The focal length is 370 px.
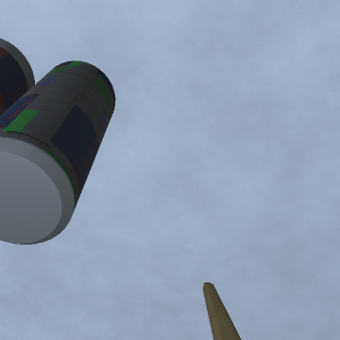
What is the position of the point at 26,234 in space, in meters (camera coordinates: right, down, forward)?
(-0.062, 0.028, 0.154)

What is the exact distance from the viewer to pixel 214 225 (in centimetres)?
31.7

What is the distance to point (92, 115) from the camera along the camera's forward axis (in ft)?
0.643

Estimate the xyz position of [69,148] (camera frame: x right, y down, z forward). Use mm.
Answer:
(-43, -9, 156)

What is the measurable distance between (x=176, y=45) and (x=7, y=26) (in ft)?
0.372

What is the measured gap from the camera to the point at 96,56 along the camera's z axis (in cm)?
24.9

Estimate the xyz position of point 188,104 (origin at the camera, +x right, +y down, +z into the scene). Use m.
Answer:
(0.013, -0.046, 0.266)

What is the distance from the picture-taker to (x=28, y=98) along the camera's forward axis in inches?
6.98

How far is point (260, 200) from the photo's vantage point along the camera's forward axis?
0.304 metres

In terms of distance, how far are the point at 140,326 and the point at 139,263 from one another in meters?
0.086

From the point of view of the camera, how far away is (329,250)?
1.076 feet

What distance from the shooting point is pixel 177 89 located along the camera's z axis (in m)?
0.260

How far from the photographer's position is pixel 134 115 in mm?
270

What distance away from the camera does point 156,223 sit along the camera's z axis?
0.317 meters
